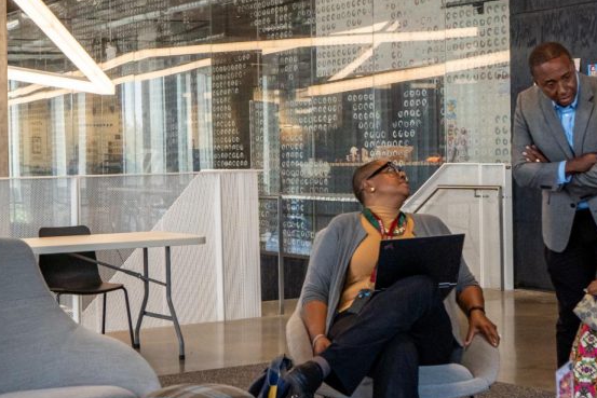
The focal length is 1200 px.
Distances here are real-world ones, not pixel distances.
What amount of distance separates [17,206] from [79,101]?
984 centimetres

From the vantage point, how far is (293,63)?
42.6ft

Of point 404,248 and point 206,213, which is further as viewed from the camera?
point 206,213

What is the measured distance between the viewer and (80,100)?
57.6 feet

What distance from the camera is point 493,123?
1023 centimetres

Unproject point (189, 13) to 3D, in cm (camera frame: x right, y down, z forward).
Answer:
(-136, -231, 1482)

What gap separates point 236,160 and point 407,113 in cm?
331

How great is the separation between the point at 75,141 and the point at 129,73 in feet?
6.59

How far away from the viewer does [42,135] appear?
61.4 ft

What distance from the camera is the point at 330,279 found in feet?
14.6

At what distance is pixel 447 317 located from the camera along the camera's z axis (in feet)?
14.0

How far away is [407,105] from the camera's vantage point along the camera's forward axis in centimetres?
1118

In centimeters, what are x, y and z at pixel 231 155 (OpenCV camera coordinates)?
(-79, -51, 1410)

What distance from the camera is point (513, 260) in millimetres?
9986

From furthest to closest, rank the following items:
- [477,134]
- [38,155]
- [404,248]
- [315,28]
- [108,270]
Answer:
[38,155], [315,28], [477,134], [108,270], [404,248]

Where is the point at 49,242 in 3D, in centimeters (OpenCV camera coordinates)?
(-145, 25, 689)

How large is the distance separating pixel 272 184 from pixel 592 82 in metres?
8.61

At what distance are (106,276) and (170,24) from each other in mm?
7393

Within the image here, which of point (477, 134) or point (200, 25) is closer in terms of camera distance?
point (477, 134)

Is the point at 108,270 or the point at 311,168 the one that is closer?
the point at 108,270

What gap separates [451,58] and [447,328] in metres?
6.67

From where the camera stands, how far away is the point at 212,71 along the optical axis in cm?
1448

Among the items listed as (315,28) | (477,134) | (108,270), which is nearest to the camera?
(108,270)
